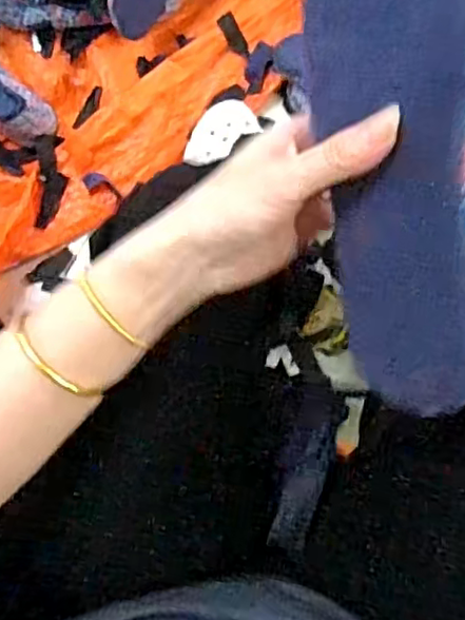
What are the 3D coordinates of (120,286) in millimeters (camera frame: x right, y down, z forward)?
(-56, -14, 336)

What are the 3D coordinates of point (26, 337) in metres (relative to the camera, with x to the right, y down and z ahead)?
(-0.105, 0.012, 0.346)

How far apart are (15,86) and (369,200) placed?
2.173 feet

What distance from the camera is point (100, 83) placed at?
2.886ft

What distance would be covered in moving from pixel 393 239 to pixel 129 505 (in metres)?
0.270

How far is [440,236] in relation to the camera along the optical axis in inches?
11.74

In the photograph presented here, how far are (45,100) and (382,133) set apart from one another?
2.220 feet

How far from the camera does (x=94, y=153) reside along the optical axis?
0.843m

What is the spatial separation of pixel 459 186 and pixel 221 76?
27.33 inches

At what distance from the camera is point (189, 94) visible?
2.898 feet

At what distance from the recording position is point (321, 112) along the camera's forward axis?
310 mm

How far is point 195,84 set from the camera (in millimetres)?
887

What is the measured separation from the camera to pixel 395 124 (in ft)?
0.906

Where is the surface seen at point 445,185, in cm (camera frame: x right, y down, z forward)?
(9.3, -5.6, 28.7)

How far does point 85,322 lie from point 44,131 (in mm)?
573

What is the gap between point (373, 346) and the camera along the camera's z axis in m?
0.330

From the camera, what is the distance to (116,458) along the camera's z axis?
18.50 inches
